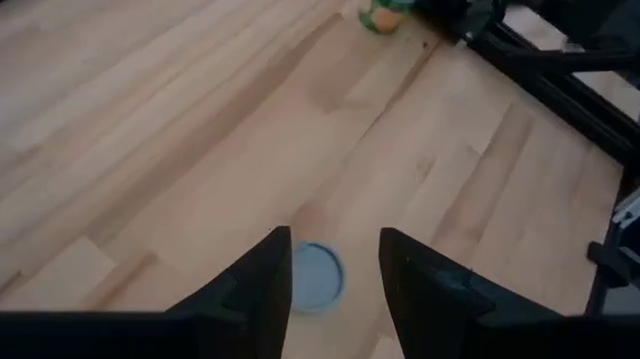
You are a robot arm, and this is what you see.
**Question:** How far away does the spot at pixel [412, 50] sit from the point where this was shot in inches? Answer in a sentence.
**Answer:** The z-distance from the camera to the spot at pixel [412, 50] is 20.7 in.

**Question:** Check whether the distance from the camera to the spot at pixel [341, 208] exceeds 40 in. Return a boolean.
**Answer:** false

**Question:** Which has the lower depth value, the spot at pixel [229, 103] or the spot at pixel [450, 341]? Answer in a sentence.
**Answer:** In the comparison between the spot at pixel [229, 103] and the spot at pixel [450, 341], the closer to the camera is the spot at pixel [450, 341].

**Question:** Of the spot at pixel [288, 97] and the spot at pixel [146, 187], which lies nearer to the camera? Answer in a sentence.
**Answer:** Between the spot at pixel [288, 97] and the spot at pixel [146, 187], the lens is nearest to the spot at pixel [146, 187].

